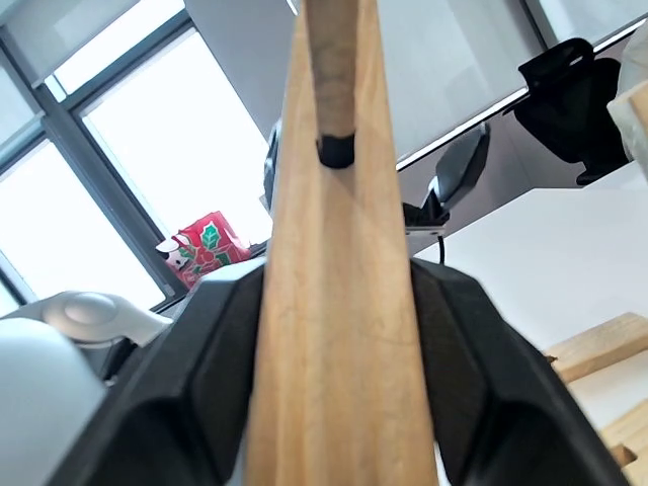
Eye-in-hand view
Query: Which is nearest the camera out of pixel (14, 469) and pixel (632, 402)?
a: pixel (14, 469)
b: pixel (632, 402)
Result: a
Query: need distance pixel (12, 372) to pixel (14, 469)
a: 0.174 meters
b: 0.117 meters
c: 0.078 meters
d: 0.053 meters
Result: d
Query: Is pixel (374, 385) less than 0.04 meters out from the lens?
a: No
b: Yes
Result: a
